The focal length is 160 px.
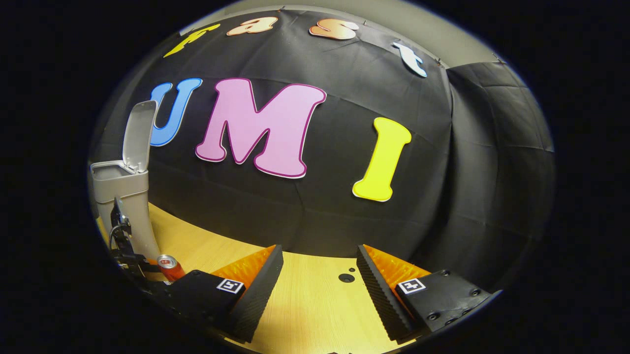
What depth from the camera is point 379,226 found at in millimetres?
561

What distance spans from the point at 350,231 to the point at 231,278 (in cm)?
52.8

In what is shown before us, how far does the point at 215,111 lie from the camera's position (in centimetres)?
36.8

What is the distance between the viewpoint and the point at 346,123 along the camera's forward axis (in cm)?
44.1

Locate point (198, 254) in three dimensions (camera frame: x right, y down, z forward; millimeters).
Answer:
(-393, 278, 356)

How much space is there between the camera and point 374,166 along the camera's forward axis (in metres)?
0.491

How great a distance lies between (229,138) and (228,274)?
0.435 metres

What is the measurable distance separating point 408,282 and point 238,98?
0.547 metres

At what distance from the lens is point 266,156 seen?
0.431 meters

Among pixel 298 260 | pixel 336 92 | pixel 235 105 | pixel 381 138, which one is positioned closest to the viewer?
pixel 235 105

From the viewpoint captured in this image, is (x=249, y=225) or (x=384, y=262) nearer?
(x=384, y=262)

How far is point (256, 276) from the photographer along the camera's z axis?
8.1 centimetres

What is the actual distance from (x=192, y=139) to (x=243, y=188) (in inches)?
10.37

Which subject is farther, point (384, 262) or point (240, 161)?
point (240, 161)

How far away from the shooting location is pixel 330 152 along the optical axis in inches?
17.98

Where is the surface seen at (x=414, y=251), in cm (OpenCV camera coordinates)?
(52.2, 42.5, 64.2)

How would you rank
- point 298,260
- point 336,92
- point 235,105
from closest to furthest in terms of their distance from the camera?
point 235,105, point 336,92, point 298,260

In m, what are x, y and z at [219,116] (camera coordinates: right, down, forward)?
(-0.297, -0.225, 0.374)

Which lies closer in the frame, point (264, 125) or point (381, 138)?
point (264, 125)

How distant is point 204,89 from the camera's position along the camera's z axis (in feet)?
1.106

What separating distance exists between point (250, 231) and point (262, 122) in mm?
420

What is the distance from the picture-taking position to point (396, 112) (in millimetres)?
462

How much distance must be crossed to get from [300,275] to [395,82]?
0.869m
